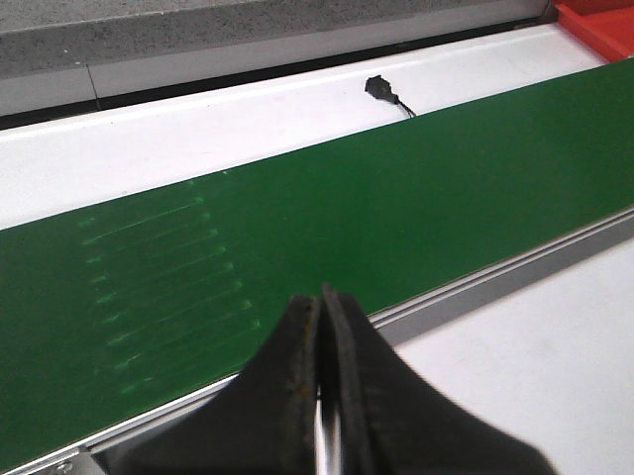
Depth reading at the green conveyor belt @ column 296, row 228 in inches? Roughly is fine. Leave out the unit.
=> 13
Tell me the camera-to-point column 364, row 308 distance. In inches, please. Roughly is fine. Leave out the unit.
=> 12
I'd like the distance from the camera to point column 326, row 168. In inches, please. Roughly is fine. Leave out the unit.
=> 14
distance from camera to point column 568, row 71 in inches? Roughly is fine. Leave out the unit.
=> 24
